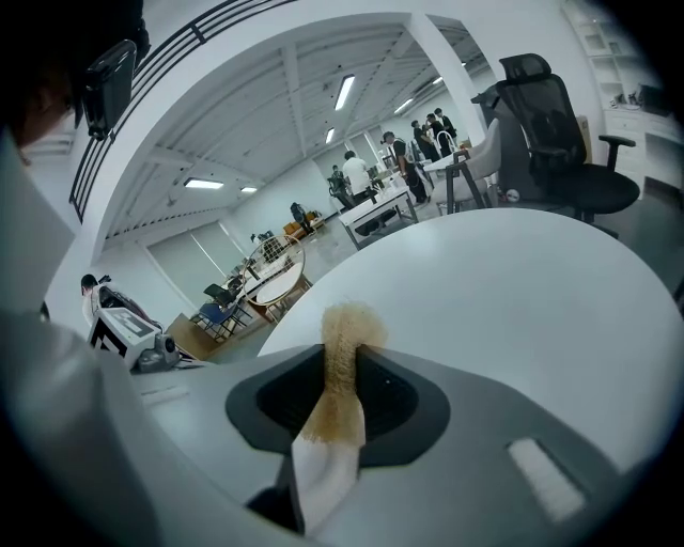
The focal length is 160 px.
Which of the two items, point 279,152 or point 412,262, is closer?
point 412,262

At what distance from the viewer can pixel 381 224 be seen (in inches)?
65.54

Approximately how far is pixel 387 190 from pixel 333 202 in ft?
14.77

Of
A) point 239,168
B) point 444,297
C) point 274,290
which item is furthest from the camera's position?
point 239,168

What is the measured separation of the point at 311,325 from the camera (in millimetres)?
235

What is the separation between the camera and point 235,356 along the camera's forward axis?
1788mm

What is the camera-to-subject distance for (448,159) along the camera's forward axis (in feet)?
4.93

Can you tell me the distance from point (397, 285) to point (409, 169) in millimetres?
3020

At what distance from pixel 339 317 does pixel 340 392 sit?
0.188ft

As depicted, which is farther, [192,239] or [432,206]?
[192,239]

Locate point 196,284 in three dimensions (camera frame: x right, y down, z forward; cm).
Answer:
(-328.3, 43.4, 286.3)

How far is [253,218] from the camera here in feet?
16.32

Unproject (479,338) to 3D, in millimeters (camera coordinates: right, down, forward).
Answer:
(113, 60, 103)

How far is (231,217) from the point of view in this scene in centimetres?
473.6

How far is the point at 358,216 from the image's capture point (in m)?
1.43

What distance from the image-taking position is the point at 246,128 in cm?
203.2

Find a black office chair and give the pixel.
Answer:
(555, 128)

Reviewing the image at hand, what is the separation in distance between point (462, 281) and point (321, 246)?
149.71 inches

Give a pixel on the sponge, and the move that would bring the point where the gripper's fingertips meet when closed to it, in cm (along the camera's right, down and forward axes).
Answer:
(340, 359), offset (0.5, 1.0, -0.7)
